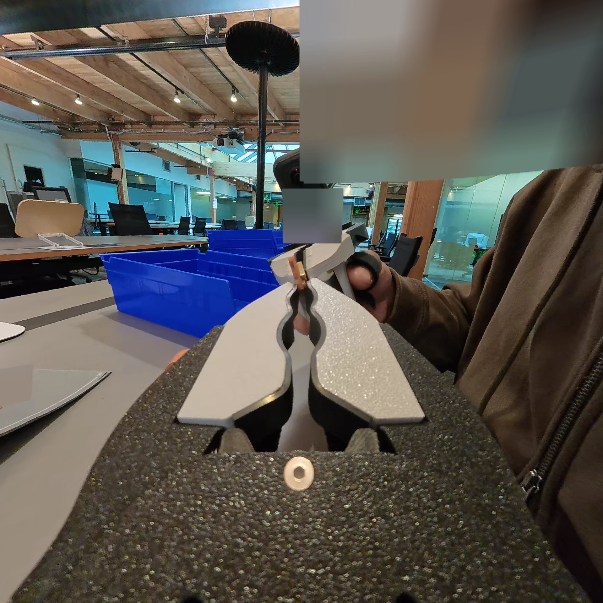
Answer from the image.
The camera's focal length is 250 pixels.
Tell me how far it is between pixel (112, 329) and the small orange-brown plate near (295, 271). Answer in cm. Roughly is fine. Around 39 cm.
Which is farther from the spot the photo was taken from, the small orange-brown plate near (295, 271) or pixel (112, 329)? Pixel (112, 329), I'd say.
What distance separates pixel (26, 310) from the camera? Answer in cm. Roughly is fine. Estimated at 43 cm.
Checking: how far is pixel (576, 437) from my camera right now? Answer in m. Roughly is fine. I'd say 0.14 m.
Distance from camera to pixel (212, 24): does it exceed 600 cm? No
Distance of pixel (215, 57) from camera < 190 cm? No
